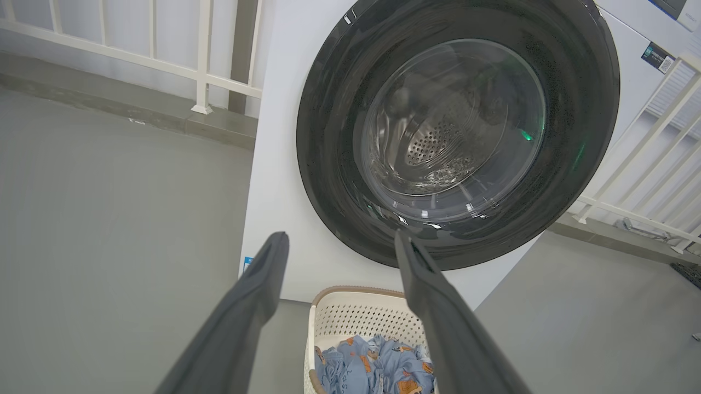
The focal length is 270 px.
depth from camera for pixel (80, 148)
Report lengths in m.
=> 0.820
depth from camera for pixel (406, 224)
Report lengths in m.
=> 0.490
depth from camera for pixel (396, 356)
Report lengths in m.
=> 0.532
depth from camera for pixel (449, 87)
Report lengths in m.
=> 0.415
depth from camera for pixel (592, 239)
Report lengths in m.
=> 1.489
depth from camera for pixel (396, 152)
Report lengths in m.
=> 0.474
